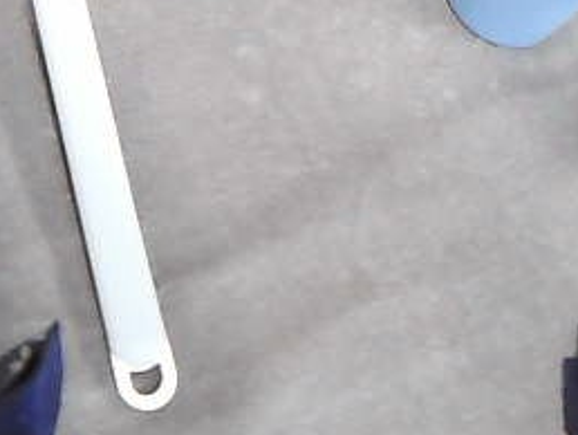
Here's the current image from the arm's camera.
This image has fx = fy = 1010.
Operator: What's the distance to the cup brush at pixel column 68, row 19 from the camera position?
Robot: 0.368 meters
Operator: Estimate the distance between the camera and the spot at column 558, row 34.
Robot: 0.469 meters
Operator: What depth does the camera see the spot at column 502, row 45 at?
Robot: 0.451 meters
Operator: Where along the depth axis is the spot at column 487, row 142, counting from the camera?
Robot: 0.428 meters
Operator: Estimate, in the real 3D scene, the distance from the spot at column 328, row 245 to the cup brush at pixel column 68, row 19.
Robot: 0.127 meters
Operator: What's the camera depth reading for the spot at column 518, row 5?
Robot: 0.417 meters
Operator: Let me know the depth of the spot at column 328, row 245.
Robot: 0.382 meters
